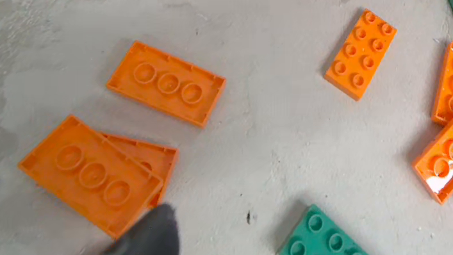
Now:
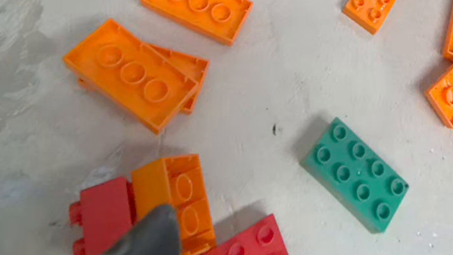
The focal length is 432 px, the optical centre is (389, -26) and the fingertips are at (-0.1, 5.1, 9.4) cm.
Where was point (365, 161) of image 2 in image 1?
[343, 253]
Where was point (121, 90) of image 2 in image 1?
[80, 195]
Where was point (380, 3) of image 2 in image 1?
[364, 66]
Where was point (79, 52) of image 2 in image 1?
[36, 156]
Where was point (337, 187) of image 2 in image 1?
out of view
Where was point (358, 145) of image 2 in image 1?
[335, 235]
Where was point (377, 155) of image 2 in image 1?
[357, 243]
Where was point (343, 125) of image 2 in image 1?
[319, 214]
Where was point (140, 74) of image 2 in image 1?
[100, 175]
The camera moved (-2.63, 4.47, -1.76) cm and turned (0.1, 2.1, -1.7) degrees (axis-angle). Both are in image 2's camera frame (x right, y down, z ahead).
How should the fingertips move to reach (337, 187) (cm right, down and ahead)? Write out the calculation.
In image 1: out of view, so can't triangulate
Depth by eye ≈ 26.4 cm
Right of the camera ≈ -3.1 cm
Down from the camera ≈ 12.2 cm
From the fingertips = (right, down, depth) - fingertips = (-3.1, 12.2, 26.4) - (-0.1, 5.1, 9.4) = (-3.0, 7.1, 17.0) cm
If I closed now, would that point be between the fingertips? no
